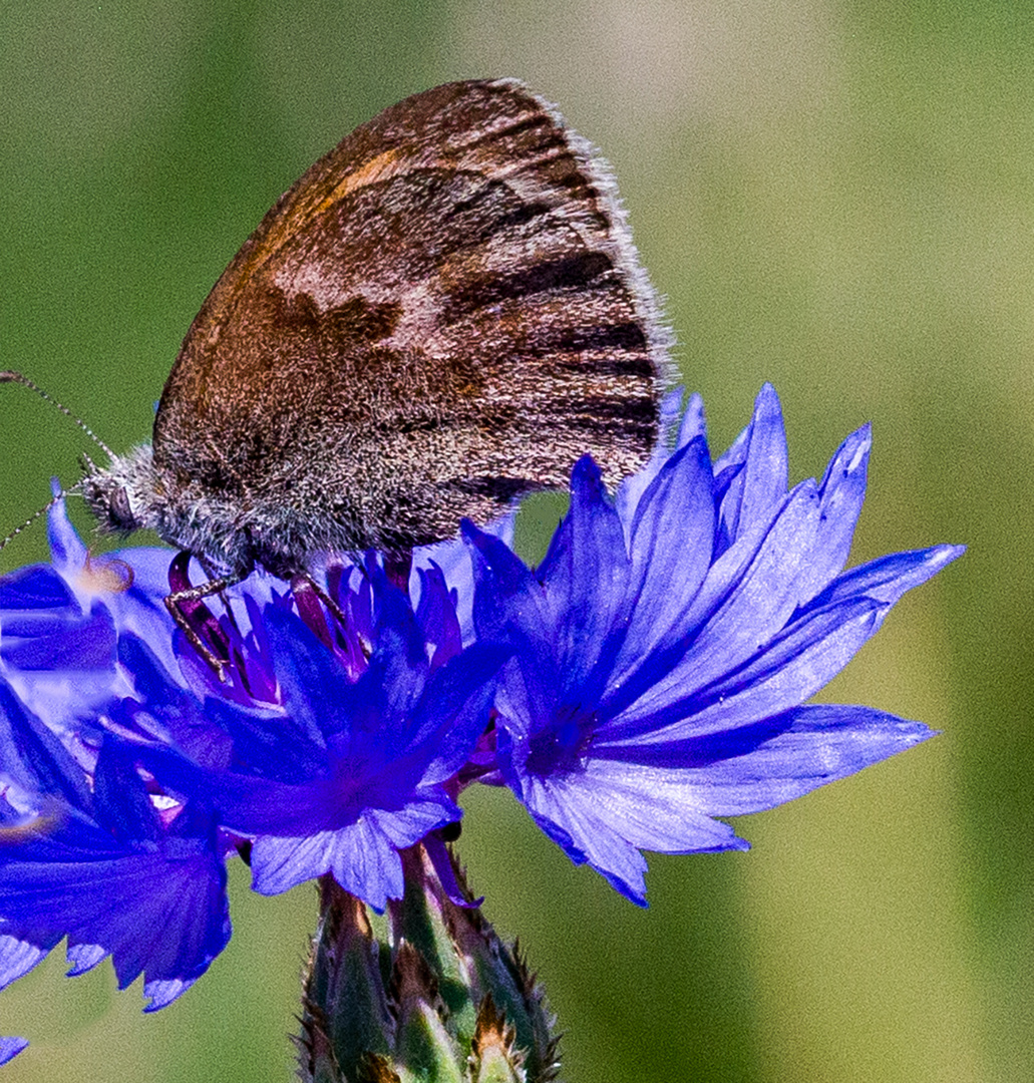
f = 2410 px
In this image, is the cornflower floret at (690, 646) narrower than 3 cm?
Yes

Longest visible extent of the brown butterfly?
2.1 cm

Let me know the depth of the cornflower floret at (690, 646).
7.0 cm

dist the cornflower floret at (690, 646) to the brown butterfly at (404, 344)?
1.8 cm

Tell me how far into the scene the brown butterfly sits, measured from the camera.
8.2 cm

